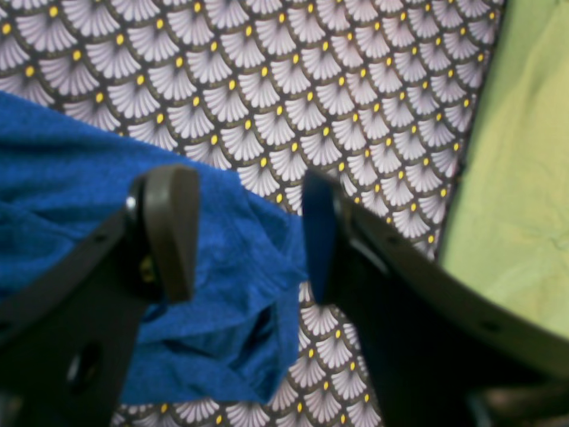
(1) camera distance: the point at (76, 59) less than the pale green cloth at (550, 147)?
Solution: yes
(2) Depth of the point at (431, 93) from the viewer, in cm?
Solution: 28.3 centimetres
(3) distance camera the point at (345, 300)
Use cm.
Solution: 9.6 centimetres
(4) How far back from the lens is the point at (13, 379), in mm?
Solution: 48 millimetres
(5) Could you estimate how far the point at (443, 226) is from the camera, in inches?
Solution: 11.3 inches
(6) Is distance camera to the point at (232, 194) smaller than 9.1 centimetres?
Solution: no
